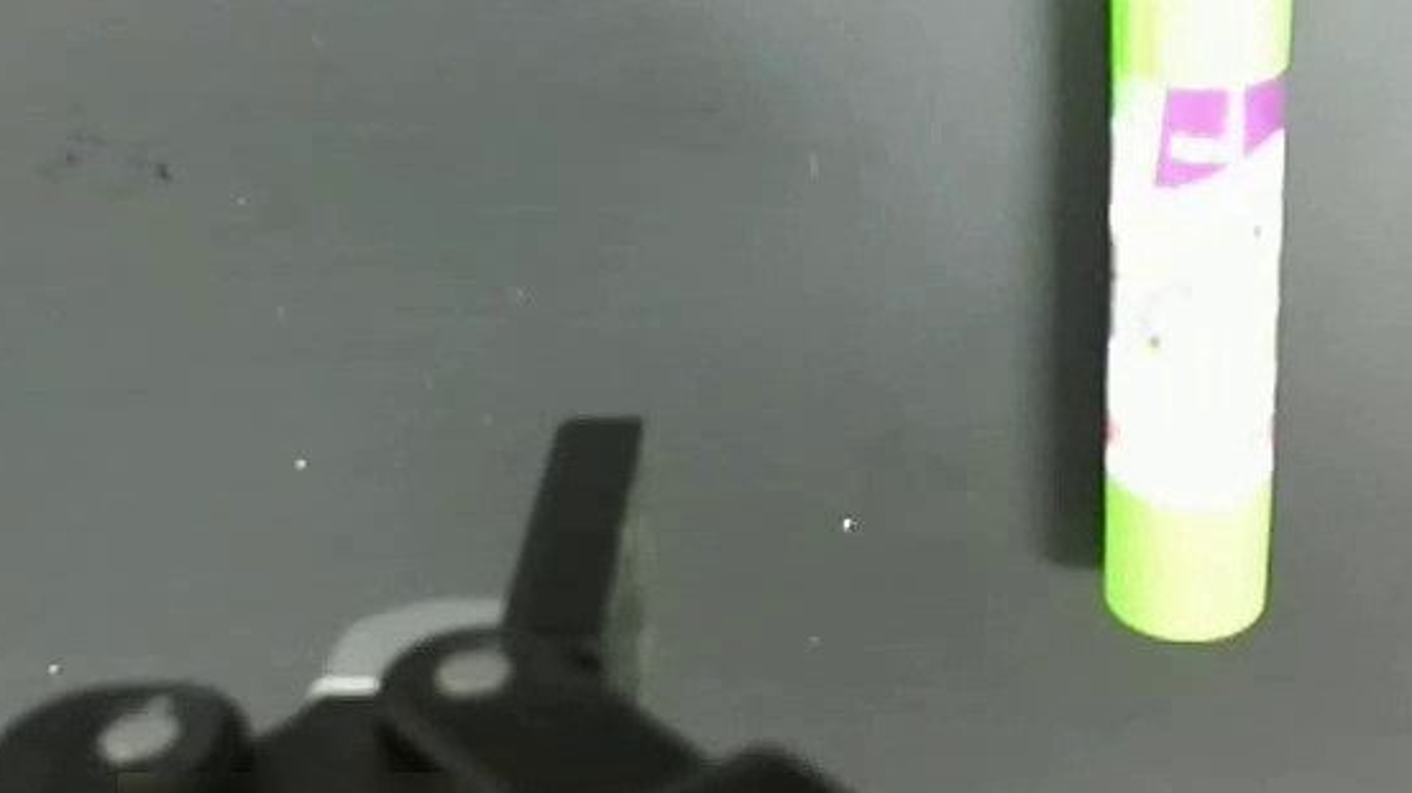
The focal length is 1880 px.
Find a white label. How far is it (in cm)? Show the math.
Position in the image: (1198, 369)
Edge pixels: (1190, 508), (1200, 91)
Size in pixels = sqrt((1200 - 1190)^2 + (508 - 91)^2) = 417 px
Actual size ≈ 6.6 cm
Depth = focal length * actual size / size in pixels = 1880 * 6.6 / 417 = 29.8 cm
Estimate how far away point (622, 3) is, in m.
0.282
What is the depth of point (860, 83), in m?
0.290
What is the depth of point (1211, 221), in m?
0.275
